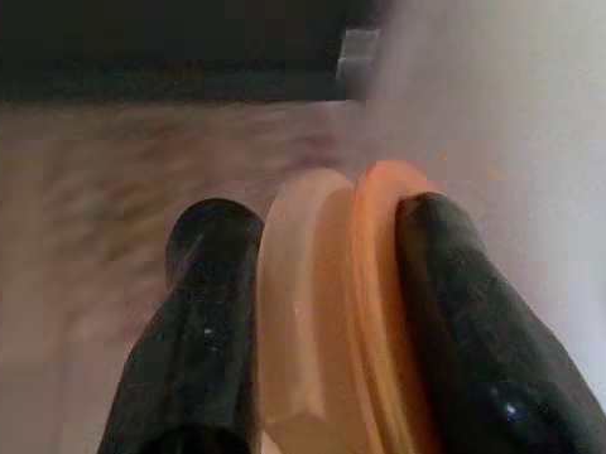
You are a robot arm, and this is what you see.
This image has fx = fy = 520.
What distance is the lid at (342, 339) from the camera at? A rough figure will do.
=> 68 millimetres
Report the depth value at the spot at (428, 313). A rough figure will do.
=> 66 millimetres
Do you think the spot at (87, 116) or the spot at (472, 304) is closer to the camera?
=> the spot at (472, 304)
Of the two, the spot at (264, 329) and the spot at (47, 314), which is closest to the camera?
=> the spot at (264, 329)
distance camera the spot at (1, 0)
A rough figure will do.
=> 813 millimetres
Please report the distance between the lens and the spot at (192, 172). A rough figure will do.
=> 926 millimetres
